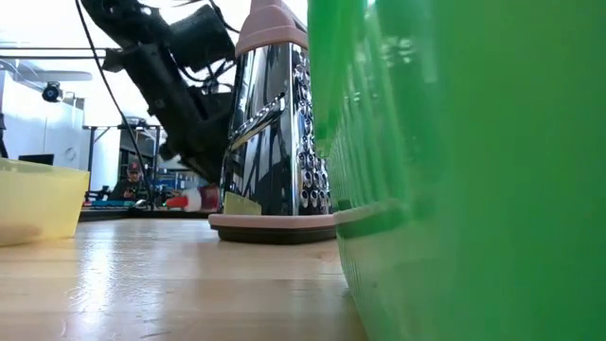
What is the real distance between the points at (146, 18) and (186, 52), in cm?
5.5
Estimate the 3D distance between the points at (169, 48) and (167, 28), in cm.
5.1
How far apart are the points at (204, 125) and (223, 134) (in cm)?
2.3
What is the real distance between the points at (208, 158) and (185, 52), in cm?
13.0
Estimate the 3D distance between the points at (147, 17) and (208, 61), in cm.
7.9
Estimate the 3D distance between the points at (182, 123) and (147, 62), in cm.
7.8
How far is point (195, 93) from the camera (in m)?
0.395
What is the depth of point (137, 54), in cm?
35.4
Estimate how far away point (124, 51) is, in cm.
35.6
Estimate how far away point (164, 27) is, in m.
0.376
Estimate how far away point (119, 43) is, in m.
0.385
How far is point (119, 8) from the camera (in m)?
0.354
